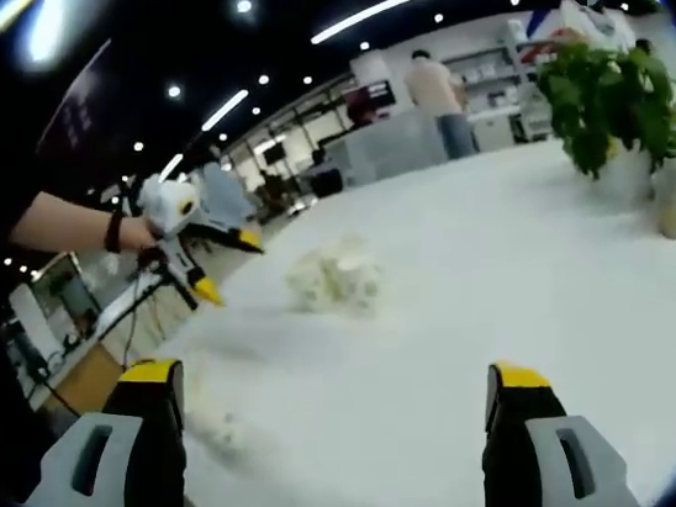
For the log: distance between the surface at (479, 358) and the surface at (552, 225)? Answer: 0.29 m
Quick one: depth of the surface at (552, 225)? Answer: 0.33 m
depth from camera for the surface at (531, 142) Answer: 1.88 m
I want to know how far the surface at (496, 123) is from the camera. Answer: 2.06 m
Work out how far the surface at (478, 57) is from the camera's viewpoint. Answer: 3.09 m
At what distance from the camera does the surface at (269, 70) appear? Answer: 3.67 m
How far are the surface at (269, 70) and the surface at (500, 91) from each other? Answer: 4.06 m
